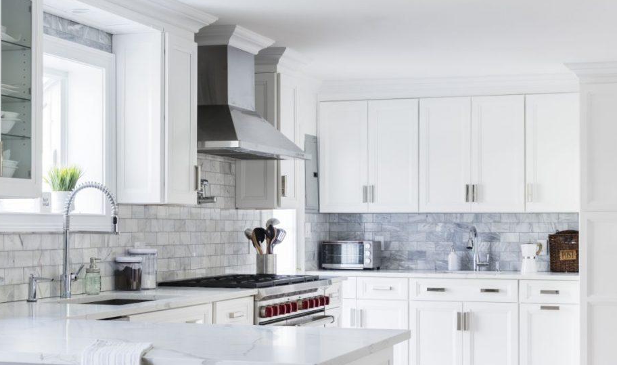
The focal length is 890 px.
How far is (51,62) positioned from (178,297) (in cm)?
129

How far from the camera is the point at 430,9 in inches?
182

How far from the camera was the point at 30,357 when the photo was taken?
96.4 inches

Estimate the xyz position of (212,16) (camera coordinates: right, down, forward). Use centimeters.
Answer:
(-51, -88, 478)

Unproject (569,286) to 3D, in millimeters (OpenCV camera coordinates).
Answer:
(1828, 725, 6190)

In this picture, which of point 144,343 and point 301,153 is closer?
point 144,343

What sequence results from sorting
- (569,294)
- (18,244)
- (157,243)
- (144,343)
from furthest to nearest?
(569,294), (157,243), (18,244), (144,343)

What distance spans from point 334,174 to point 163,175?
105 inches

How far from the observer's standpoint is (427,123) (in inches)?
269

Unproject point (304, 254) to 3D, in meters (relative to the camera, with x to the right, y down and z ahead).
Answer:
(-0.03, 0.54, 6.65)

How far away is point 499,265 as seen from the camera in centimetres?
689

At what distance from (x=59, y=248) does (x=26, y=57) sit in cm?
106

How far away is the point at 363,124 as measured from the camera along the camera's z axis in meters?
6.99

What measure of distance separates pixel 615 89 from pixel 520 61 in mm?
664

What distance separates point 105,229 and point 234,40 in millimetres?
1345

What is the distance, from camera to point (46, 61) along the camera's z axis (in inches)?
170

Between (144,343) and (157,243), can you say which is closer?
(144,343)

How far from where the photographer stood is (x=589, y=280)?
600 cm

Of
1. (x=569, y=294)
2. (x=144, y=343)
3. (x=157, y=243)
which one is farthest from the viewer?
(x=569, y=294)

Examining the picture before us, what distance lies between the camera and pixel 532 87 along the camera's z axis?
6.59 meters

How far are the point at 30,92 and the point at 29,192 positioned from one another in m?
0.40

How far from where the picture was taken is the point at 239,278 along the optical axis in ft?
17.3

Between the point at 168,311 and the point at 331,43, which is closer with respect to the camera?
the point at 168,311
